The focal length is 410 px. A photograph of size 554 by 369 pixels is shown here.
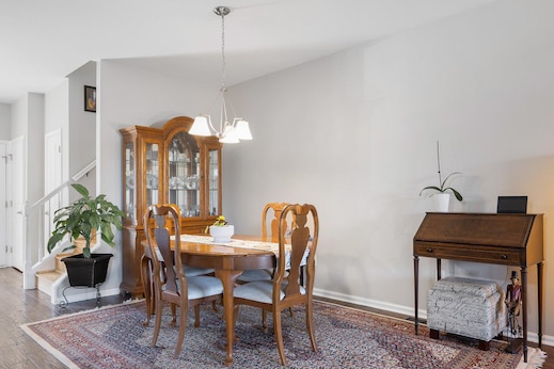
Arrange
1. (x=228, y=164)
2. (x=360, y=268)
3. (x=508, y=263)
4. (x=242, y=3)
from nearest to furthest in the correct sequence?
1. (x=508, y=263)
2. (x=242, y=3)
3. (x=360, y=268)
4. (x=228, y=164)

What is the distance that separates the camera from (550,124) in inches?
118

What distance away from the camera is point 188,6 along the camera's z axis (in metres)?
3.25

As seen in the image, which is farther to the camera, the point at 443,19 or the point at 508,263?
the point at 443,19

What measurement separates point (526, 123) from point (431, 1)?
1.18 meters

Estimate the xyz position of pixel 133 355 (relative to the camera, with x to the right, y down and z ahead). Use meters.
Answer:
(-0.96, 1.15, 2.70)

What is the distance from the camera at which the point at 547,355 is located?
108 inches

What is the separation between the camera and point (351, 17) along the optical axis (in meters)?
3.49

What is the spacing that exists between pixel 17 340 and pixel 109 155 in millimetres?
2078

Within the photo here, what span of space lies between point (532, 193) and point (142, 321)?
3.28 m

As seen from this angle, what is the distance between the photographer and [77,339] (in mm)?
3033

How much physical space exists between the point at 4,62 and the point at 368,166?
163 inches

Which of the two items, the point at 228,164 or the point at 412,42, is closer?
the point at 412,42

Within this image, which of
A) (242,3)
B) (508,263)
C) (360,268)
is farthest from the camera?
(360,268)

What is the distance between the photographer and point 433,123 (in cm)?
361

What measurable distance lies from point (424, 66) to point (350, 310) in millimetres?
2316

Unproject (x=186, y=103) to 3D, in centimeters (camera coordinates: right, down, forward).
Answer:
(-116, -102, 524)

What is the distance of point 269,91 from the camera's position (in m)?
5.09

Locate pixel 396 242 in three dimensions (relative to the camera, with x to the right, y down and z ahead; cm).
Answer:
(111, 54, 380)

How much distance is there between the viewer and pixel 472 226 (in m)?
2.94

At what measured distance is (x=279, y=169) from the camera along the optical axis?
16.2 feet

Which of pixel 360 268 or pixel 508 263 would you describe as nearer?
pixel 508 263

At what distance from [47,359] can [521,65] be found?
4.00 metres
